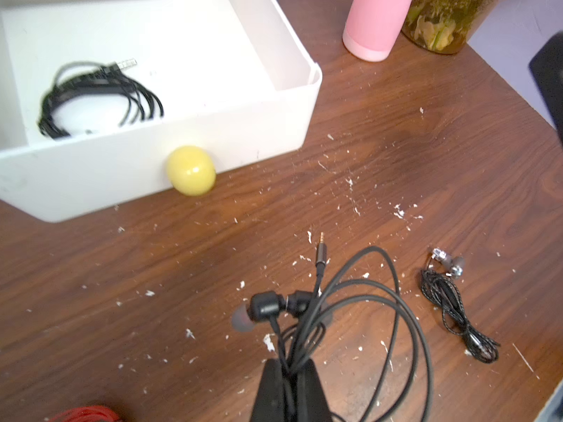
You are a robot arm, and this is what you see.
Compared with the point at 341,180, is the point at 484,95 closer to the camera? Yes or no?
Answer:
no
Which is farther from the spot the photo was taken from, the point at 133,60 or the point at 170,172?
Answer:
the point at 133,60
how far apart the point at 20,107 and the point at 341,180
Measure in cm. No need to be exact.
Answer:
28 centimetres
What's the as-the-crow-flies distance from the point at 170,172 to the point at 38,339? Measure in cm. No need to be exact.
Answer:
17 centimetres
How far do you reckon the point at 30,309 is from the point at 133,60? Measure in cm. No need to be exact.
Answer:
21 centimetres
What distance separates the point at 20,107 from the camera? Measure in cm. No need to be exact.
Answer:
19 centimetres
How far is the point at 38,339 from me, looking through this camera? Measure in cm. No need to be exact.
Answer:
19 centimetres
